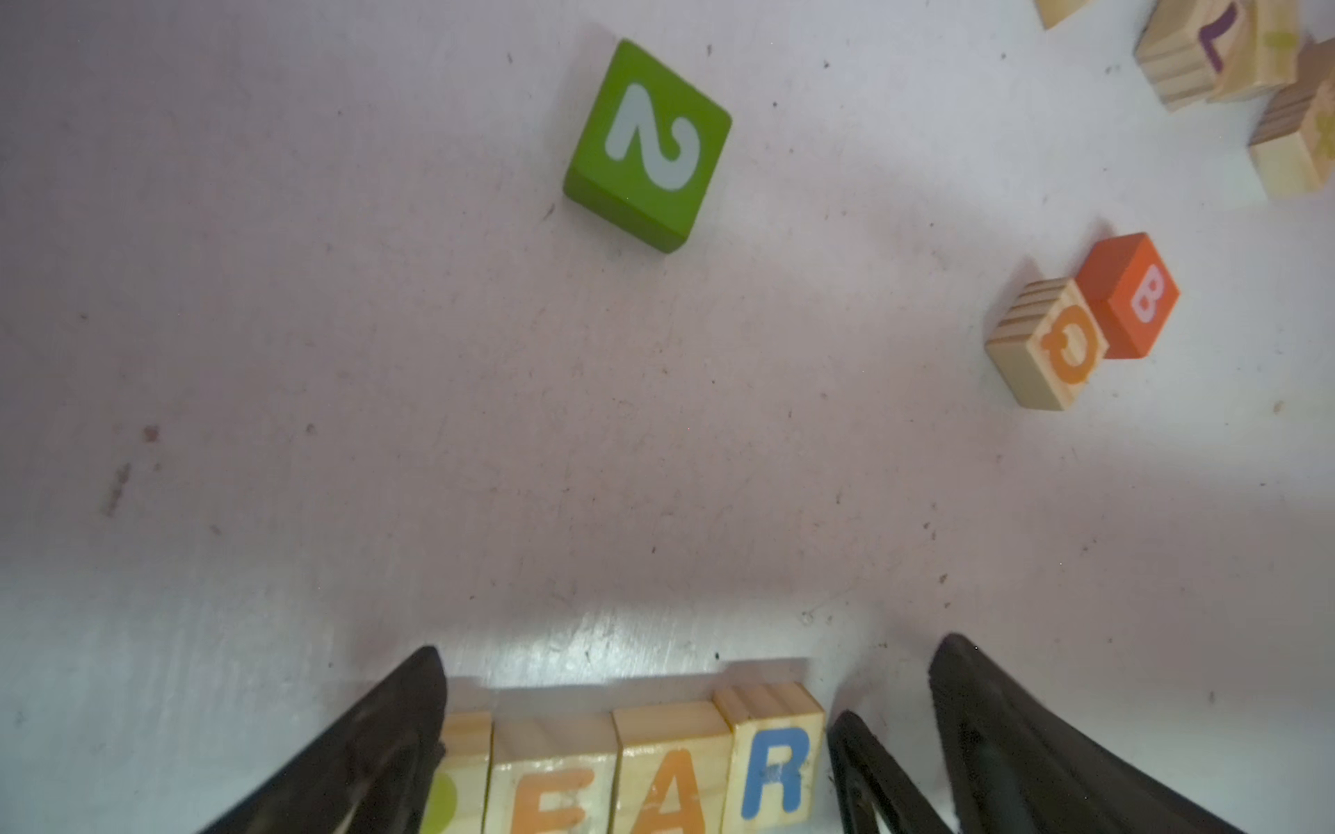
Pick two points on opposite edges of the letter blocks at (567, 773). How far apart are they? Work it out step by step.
Physical size ≈ 2.9 cm
Edge pixels: (489, 773), (614, 773)
Size in the image = 614 - 489 = 125 px
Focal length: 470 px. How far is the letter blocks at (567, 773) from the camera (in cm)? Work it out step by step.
Depth = focal length · physical size / size in the image = 470 · 2.9 / 125 = 10.9 cm
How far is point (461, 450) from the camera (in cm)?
10.8
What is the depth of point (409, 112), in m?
0.100
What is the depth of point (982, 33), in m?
0.149
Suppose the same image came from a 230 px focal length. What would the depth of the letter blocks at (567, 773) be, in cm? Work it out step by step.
Depth = focal length · physical size / size in the image = 230 · 2.9 / 125 = 5.3 cm
